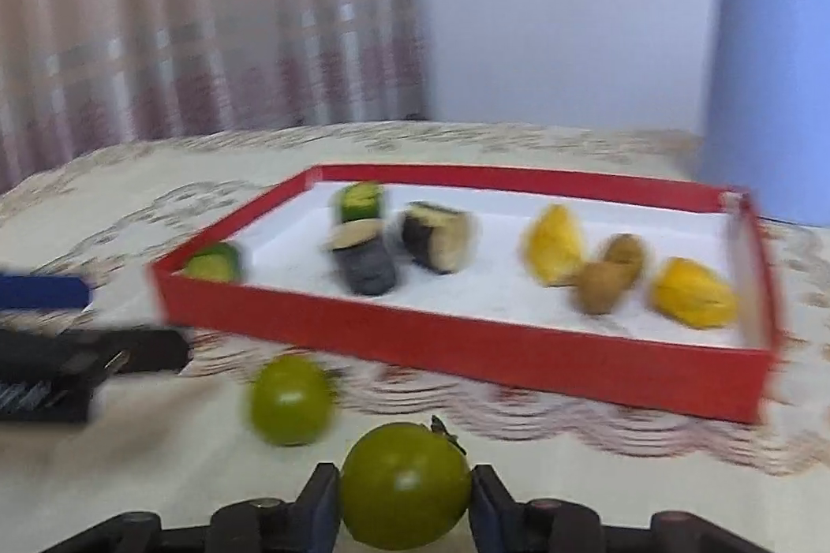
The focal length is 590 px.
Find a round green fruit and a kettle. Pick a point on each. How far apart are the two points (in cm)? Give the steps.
Round green fruit: pixel (406, 485), depth: about 12.6 cm
Kettle: pixel (793, 70), depth: about 33.2 cm
Offset in the image plane: about 36.7 cm
Depth offset = 33.2 - 12.6 = 20.6 cm
Distance = sqrt(offset in the image plane^2 + depth offset^2) = sqrt(36.7^2 + 20.6^2) = 42.1 cm
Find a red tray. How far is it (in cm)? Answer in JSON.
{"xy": [461, 364], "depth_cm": 25.1}
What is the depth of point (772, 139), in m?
0.36
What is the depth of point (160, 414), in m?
0.25
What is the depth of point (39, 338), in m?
0.15
